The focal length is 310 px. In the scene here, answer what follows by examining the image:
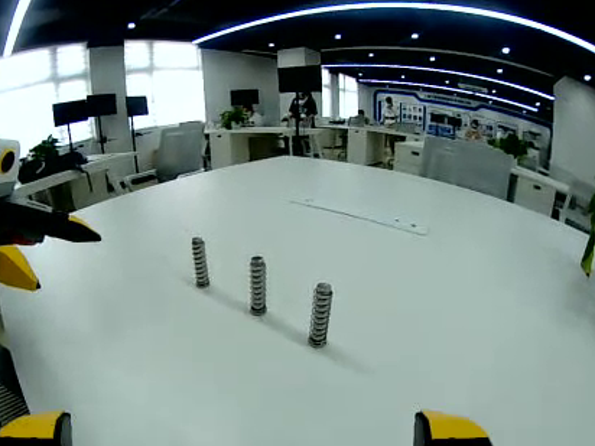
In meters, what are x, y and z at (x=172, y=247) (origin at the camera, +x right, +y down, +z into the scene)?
(-0.190, 0.035, 0.436)

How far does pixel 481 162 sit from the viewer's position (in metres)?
1.178

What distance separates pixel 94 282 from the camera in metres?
0.329

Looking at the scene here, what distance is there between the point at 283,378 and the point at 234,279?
0.165 m

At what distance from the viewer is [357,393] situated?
7.94 inches

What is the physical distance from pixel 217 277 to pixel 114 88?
5.062 m

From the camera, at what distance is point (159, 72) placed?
453.7 cm

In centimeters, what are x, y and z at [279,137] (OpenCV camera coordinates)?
(-24.9, -135.1, 467.2)

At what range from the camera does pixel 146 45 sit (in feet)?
13.855

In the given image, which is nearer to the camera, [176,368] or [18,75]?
[176,368]

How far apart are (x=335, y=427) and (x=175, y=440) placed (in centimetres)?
11.0

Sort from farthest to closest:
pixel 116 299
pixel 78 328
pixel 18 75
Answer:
pixel 18 75 > pixel 116 299 > pixel 78 328

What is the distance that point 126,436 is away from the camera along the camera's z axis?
142 millimetres

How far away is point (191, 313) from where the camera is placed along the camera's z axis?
28.4 centimetres

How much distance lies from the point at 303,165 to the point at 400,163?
6.603 ft

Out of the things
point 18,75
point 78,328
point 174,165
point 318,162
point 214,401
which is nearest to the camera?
point 214,401

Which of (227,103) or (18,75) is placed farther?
(227,103)

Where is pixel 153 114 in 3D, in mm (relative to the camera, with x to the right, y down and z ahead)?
(-2371, -1977, 4619)

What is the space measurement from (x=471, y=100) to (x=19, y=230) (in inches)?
321.09

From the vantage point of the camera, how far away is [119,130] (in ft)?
13.587

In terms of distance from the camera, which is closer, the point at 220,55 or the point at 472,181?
the point at 472,181

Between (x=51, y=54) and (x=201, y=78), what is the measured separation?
9.532 feet

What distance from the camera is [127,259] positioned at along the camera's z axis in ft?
1.295
